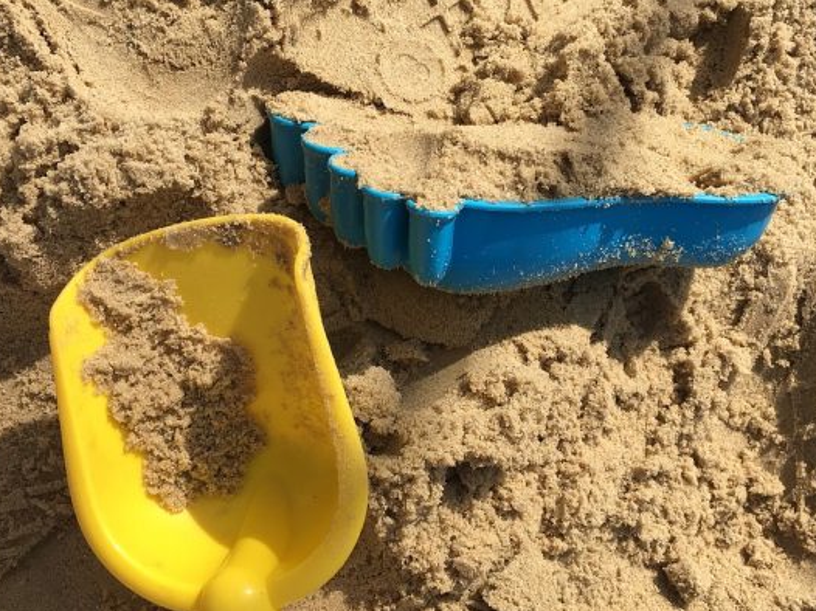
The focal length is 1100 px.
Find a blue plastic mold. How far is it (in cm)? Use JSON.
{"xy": [517, 227], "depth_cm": 34.9}
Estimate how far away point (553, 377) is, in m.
0.380
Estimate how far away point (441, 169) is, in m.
0.351
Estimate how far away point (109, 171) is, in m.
0.364
